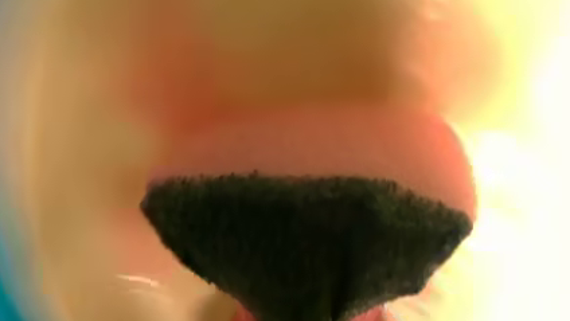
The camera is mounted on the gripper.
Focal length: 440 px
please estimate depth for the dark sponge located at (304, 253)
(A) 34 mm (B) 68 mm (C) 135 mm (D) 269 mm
(B)
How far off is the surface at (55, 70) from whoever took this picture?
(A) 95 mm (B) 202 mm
(A)
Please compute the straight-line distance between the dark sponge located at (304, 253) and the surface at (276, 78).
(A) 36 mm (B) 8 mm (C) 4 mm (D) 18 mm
(A)
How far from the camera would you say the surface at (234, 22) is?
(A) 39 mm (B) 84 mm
(B)
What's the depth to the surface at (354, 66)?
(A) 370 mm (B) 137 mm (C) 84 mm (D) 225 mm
(C)
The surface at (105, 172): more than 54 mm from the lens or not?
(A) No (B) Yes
(B)
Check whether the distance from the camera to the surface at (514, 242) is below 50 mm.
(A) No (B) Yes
(A)
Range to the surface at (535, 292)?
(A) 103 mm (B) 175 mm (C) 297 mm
(A)
